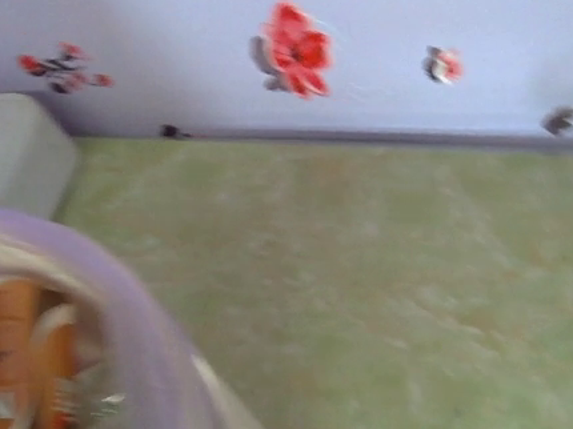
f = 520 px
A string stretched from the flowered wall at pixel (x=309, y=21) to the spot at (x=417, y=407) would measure 38.3 centimeters.
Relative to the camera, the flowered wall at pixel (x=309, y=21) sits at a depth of 53.0 centimeters.
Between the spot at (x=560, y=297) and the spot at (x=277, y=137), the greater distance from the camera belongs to the spot at (x=277, y=137).
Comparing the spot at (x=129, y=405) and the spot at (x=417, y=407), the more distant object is the spot at (x=417, y=407).
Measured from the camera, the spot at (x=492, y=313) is 46.5 centimeters away.
